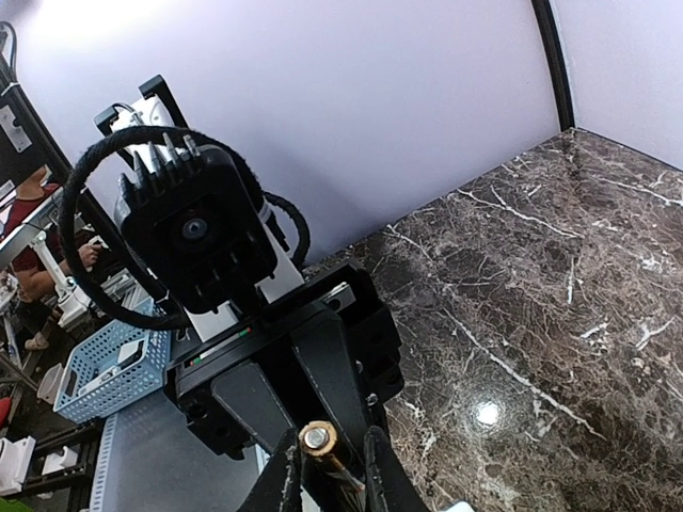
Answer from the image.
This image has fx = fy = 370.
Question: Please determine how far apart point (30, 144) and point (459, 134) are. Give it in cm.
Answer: approximately 92.2 cm

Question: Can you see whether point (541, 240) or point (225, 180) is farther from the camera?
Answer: point (541, 240)

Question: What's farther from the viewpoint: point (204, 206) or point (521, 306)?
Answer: point (521, 306)

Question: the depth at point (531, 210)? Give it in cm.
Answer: approximately 55.5 cm

